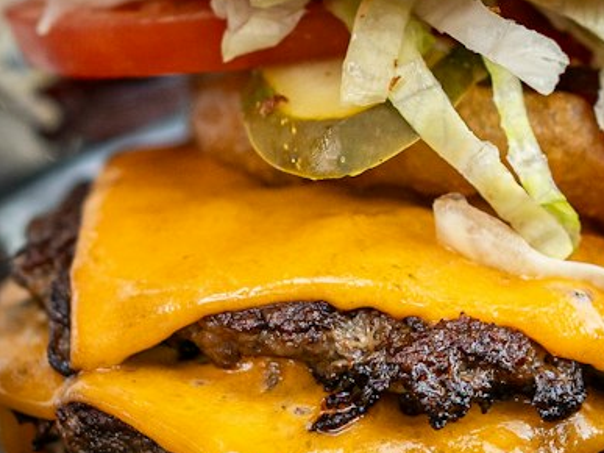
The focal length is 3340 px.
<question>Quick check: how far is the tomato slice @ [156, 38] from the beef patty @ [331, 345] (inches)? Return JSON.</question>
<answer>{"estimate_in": 2.1}</answer>
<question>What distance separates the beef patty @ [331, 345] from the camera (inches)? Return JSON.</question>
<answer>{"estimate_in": 16.5}</answer>
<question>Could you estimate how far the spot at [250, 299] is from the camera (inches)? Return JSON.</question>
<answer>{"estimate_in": 16.7}</answer>
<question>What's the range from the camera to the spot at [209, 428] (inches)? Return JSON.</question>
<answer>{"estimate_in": 16.4}</answer>
